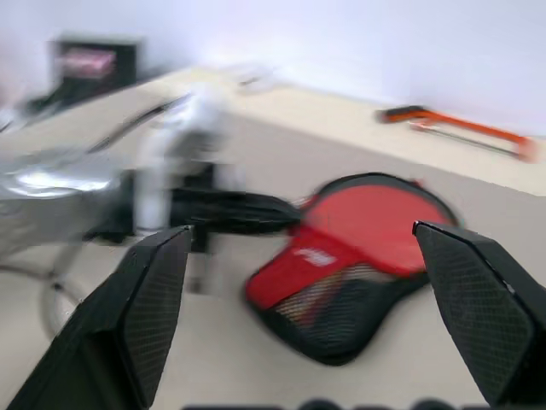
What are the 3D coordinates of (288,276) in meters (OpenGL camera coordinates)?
(0.020, -0.066, -0.305)

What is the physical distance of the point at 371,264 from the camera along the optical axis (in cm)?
31.2

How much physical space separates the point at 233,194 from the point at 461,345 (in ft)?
0.621

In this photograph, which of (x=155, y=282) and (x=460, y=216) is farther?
(x=460, y=216)

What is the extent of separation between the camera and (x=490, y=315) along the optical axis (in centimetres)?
6.8

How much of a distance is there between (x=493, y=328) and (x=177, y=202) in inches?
7.58

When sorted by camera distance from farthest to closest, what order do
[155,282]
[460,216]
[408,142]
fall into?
1. [408,142]
2. [460,216]
3. [155,282]

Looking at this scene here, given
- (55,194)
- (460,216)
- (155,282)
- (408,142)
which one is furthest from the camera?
(408,142)

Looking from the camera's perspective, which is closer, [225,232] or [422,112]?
[225,232]

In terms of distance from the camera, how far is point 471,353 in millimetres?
75

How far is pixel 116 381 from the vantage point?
0.063m

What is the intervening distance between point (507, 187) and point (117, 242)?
18.10 inches

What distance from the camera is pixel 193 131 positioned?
0.208 m

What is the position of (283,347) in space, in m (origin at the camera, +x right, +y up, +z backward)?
(0.014, -0.119, -0.276)

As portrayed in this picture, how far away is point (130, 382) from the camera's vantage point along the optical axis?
2.50 inches

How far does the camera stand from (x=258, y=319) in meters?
0.294

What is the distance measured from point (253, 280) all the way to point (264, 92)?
54.4cm

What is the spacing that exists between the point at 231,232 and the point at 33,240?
13.0 centimetres

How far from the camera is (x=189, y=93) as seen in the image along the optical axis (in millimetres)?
222

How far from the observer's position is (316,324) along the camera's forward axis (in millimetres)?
277

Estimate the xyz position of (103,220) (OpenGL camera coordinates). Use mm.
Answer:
(-112, -12, -230)

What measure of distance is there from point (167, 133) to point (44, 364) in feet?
0.552

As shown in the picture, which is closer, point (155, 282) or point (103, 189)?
point (155, 282)
